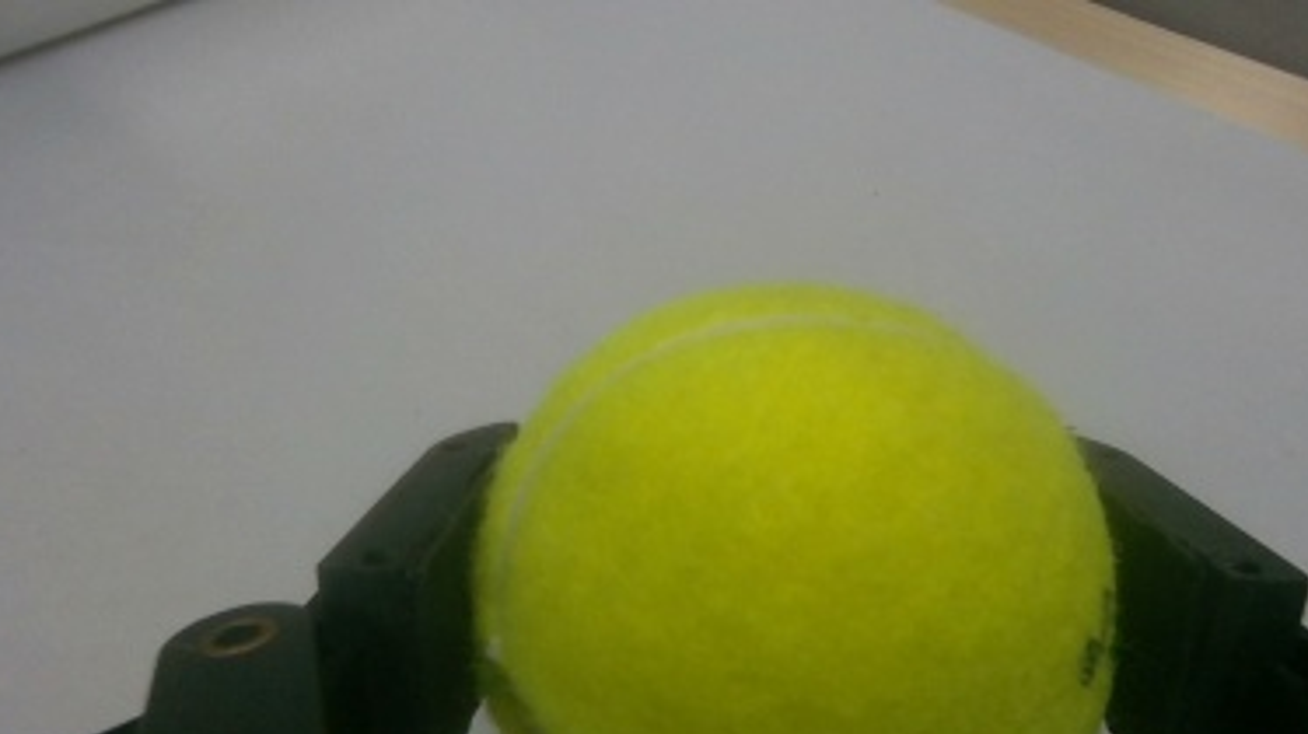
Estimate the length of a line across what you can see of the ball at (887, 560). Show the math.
True size ≈ 6.4 cm
Edge pixels: (477, 560), (1110, 560)
Size in pixels = 1110 − 477 = 633 px
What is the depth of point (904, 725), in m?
0.066
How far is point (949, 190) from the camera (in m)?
0.249
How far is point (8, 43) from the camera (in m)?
0.270
